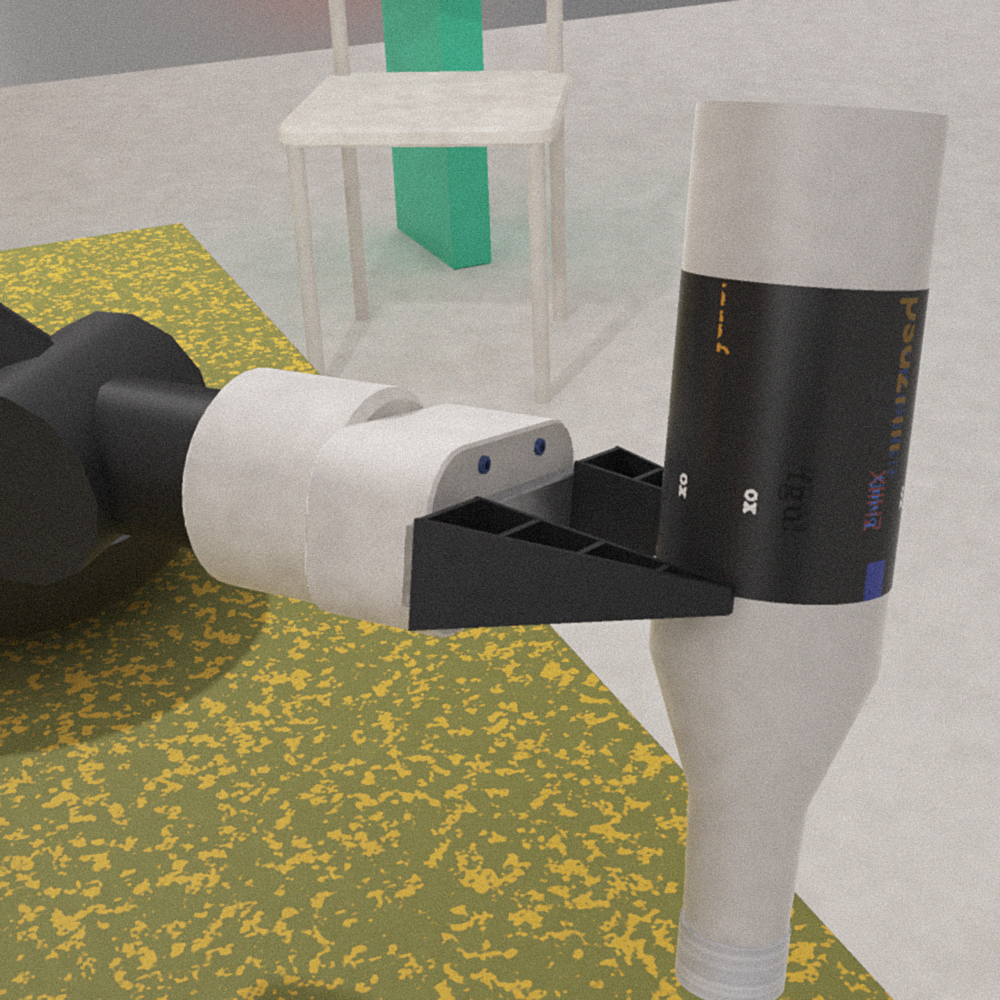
49 cm — is the bottle at (785, 486) closer than that to the camera?
Options: Yes | No
Yes
Estimate how far from the lens the point at (878, 607) is.
Options: 37 cm | 26 cm
37 cm
The point at (782, 779) and the bottle at (785, 486): distance?
Options: 30 cm | 15 cm | 8 cm | 59 cm
8 cm
